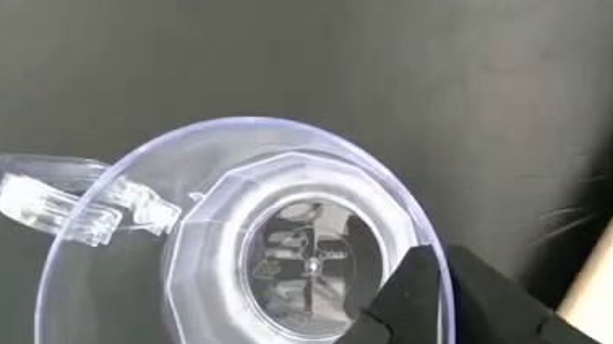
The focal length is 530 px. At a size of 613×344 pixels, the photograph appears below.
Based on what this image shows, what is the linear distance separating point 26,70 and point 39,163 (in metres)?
0.041

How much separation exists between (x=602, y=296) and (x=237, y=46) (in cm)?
17.1

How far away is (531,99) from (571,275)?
7.4 centimetres

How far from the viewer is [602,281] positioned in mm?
160

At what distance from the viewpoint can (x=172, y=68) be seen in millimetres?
237

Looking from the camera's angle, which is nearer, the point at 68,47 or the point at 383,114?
the point at 383,114

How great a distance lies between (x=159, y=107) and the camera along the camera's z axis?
0.237 metres

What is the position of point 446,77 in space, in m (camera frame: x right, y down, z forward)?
(0.058, -0.039, 0.213)

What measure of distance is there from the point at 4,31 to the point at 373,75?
163mm

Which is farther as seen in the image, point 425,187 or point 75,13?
point 75,13

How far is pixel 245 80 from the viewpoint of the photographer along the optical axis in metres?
0.230

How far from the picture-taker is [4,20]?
25.2cm

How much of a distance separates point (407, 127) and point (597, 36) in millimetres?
86

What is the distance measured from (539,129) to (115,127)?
0.179m

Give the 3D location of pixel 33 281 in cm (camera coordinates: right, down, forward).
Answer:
(-11.7, 4.8, 24.8)

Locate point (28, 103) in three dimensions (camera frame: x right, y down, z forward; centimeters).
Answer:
(-11.9, -3.0, 25.0)

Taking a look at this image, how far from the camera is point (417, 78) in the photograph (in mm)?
215

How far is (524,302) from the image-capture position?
0.074 m

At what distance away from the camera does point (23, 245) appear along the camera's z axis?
24.9 cm

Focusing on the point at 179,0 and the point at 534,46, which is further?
the point at 179,0

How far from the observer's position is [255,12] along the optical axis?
0.753 feet
